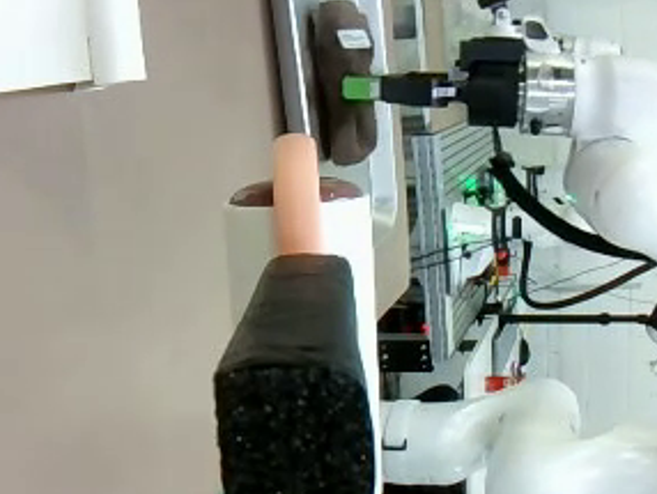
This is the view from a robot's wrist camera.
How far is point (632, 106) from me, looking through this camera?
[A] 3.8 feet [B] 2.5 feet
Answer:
B
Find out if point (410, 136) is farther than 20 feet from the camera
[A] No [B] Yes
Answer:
A
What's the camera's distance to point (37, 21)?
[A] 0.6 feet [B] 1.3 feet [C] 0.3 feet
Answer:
B
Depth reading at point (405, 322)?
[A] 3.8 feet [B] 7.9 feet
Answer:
B
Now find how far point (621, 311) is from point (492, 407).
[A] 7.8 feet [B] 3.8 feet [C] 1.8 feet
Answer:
A
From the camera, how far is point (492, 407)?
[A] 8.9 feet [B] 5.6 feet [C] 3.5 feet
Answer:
C
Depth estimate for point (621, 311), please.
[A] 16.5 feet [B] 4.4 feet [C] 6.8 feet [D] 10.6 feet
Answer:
D
